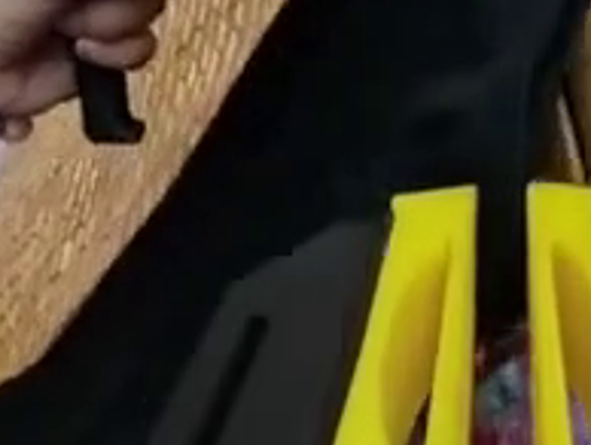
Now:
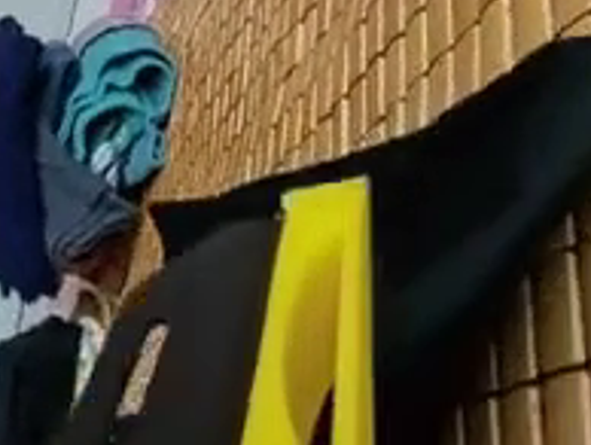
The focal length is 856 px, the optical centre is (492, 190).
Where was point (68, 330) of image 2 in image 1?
out of view
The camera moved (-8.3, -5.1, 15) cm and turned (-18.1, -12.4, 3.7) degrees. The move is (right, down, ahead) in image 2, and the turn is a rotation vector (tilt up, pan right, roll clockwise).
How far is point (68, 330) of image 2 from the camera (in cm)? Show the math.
In image 1: out of view, so can't triangulate
Estimated depth ≈ 99.3 cm
